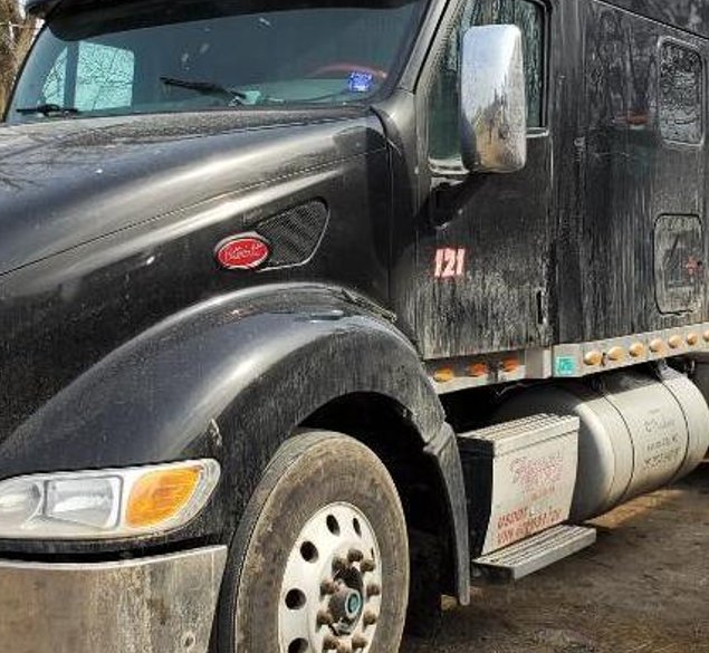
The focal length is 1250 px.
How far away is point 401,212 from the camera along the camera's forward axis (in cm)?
449

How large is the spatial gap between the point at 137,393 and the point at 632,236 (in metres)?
3.40

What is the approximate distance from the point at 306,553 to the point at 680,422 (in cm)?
361

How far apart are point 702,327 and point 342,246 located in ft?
11.5

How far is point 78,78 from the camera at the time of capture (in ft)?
16.6

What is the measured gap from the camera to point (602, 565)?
6.45 meters

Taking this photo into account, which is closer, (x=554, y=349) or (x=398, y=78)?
(x=398, y=78)

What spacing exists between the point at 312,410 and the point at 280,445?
5.9 inches

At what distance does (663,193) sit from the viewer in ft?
21.0

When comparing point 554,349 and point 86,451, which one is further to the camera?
point 554,349

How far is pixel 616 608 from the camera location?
5666mm

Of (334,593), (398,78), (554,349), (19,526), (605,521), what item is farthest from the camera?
(605,521)

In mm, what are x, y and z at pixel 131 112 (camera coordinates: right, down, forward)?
(-856, -823, 4711)

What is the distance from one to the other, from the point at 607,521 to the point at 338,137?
395cm

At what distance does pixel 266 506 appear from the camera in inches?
140

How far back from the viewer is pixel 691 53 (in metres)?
6.74

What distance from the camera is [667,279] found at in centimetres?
656

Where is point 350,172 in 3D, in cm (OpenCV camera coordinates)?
(-2, -52, 423)

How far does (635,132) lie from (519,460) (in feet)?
6.30

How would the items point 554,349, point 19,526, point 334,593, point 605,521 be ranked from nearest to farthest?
point 19,526 → point 334,593 → point 554,349 → point 605,521

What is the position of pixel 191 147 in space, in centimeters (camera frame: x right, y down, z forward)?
(-51, -56, 386)

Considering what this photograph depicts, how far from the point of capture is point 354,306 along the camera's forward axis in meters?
4.18

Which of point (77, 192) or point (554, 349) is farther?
point (554, 349)
